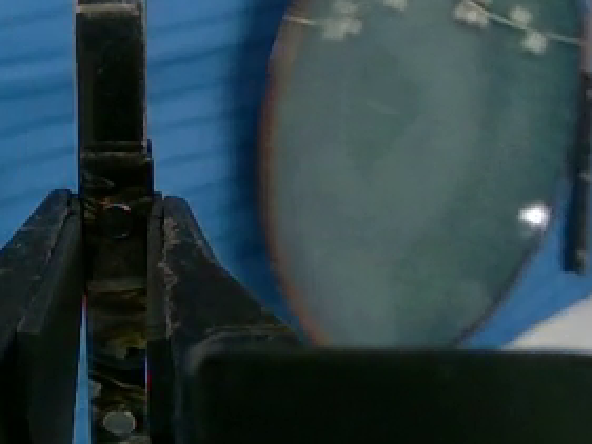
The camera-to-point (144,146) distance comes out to 13.1cm.
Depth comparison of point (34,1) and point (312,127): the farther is point (312,127).
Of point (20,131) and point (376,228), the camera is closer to point (20,131).
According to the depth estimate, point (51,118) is 24.0cm from the camera.
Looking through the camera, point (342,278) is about 34.4cm away.
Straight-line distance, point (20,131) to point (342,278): 15.6cm.
